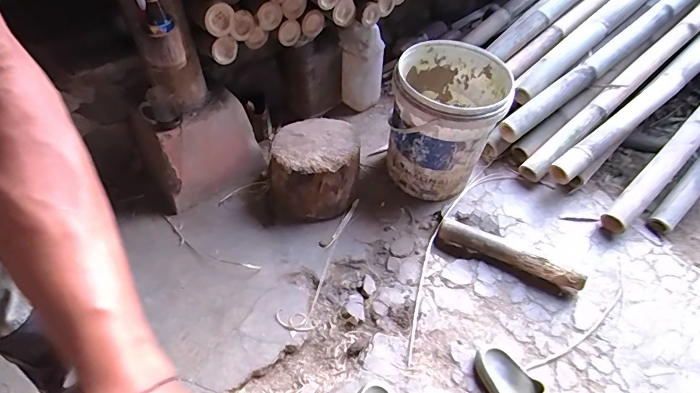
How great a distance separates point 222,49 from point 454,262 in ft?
2.702

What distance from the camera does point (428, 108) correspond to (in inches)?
40.10

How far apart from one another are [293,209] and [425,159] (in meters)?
0.401

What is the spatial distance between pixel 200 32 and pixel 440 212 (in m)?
0.821

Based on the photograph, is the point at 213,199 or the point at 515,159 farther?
the point at 515,159

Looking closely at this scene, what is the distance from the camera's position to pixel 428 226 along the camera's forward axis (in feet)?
4.086

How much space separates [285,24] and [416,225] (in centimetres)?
66.2

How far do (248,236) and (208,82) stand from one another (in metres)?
0.445

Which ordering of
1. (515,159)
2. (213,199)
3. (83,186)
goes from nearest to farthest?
(83,186), (213,199), (515,159)

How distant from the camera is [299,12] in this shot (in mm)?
1108

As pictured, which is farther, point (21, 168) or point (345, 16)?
point (345, 16)

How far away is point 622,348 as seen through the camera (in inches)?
40.03

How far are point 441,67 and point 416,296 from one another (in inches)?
25.77

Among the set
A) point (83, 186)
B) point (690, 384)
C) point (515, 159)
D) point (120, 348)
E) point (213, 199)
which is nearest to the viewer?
point (120, 348)

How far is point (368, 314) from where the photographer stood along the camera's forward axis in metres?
1.065

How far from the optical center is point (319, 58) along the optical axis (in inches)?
54.07

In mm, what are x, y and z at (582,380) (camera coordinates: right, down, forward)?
(533, 421, 969)

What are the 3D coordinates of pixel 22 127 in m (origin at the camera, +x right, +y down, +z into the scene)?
(-0.193, -0.041, 0.249)

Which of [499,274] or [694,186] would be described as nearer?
[499,274]

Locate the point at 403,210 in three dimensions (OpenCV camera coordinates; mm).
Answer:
(159, 42, 1253)

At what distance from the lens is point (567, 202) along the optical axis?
4.308ft

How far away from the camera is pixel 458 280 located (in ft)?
3.709

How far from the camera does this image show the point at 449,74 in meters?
1.239
